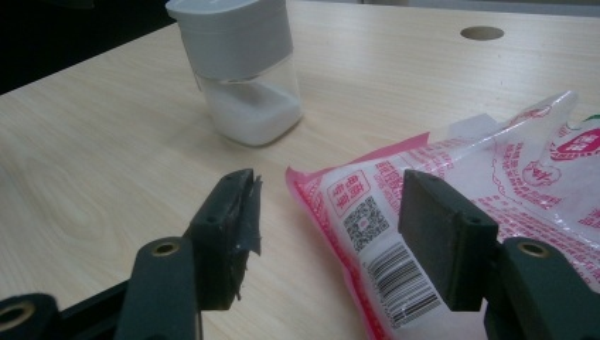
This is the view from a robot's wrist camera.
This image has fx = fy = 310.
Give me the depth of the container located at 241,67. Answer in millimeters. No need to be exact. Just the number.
229
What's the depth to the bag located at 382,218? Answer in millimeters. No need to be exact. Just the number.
141
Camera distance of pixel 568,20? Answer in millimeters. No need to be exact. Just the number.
385
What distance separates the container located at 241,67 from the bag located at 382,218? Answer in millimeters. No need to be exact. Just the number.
155
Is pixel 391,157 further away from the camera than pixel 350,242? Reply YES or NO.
YES.
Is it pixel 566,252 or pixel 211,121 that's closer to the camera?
pixel 566,252
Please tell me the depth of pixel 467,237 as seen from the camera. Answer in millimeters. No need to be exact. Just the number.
68
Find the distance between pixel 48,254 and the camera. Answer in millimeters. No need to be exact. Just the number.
220
